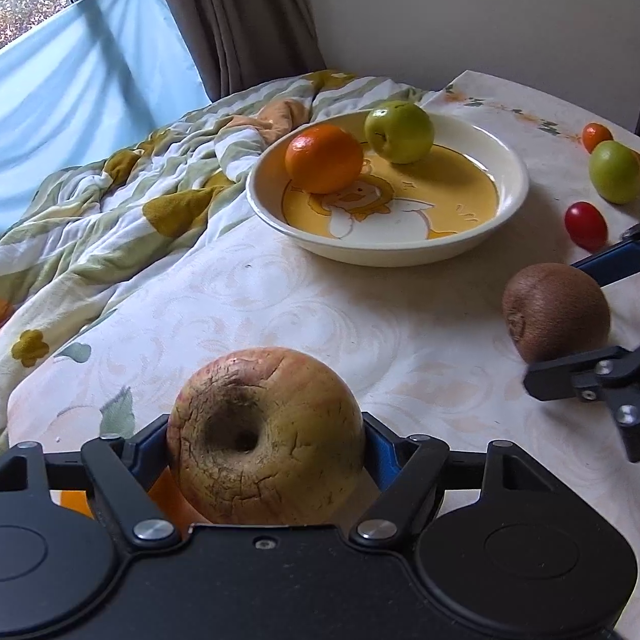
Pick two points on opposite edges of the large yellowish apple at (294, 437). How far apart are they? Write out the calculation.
True size ≈ 6.4 cm
Endpoints: (167, 430), (365, 442)
Size in pixels = √((365 - 167)² + (442 - 430)²) = 198 px
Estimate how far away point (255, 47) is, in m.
1.078
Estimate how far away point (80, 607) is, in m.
0.039
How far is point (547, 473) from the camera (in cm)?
7.1
